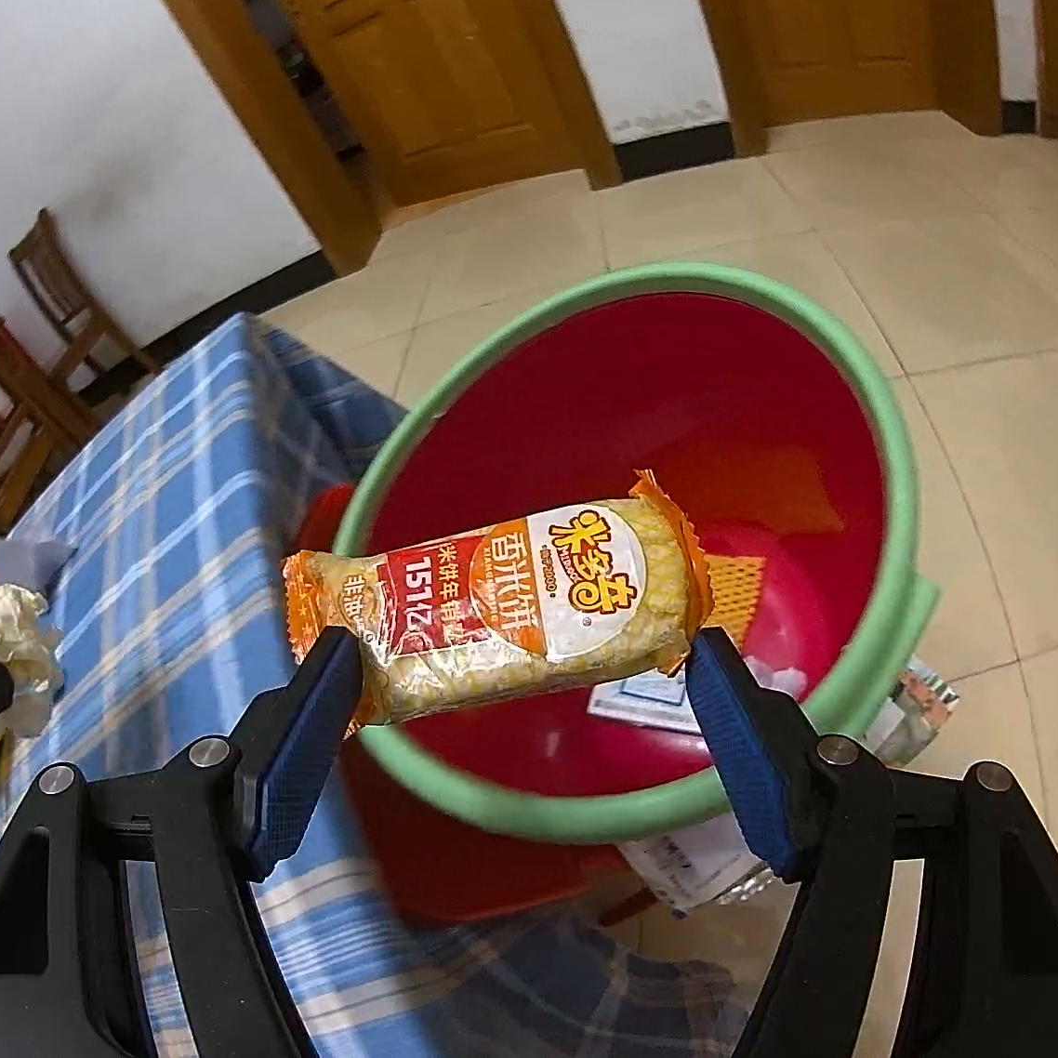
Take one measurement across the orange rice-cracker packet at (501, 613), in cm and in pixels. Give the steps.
Real size ≈ 3.7 cm
Endpoints: (481, 528), (520, 695)
Size in the image = √((520 - 481)² + (695 - 528)²) = 171 px
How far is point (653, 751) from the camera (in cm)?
35.6
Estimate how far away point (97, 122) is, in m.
1.22
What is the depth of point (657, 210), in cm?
134.9
